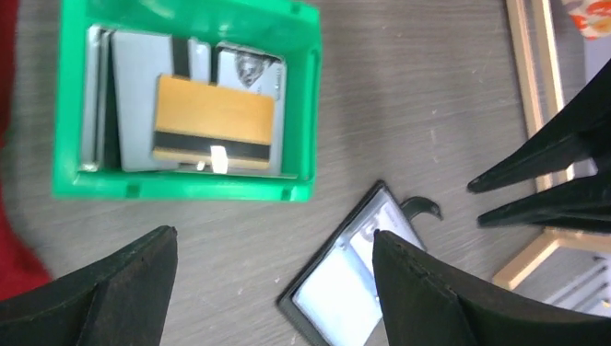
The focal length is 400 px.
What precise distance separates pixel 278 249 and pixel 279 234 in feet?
0.04

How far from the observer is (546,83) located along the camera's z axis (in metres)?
0.51

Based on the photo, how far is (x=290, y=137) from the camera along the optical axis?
0.30 meters

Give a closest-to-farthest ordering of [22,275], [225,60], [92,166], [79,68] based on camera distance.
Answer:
1. [79,68]
2. [22,275]
3. [92,166]
4. [225,60]

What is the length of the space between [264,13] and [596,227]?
24.0cm

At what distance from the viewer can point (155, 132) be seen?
0.807 feet

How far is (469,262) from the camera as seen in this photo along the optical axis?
0.48m

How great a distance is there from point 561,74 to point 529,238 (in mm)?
248

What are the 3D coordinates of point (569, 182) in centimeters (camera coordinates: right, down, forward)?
(14.5, 0.6, 22.6)

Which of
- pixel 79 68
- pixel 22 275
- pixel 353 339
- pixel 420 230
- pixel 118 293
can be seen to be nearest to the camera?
pixel 118 293

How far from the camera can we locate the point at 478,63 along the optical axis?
48.3cm

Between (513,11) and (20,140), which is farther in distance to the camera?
(513,11)

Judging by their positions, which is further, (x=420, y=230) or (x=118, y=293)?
(x=420, y=230)

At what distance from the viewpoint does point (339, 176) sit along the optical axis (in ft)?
1.20

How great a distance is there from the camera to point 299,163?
0.948ft

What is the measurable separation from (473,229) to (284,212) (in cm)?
26.6

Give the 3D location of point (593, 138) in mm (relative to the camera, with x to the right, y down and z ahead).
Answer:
(158, -19, 229)

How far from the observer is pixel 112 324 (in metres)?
0.09

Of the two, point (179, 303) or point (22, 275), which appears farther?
point (179, 303)

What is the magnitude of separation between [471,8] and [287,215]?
0.34 m

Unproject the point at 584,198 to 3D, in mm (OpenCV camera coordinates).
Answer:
(147, 14, 218)

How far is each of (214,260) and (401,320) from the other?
0.21 meters

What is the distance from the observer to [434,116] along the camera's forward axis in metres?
0.44
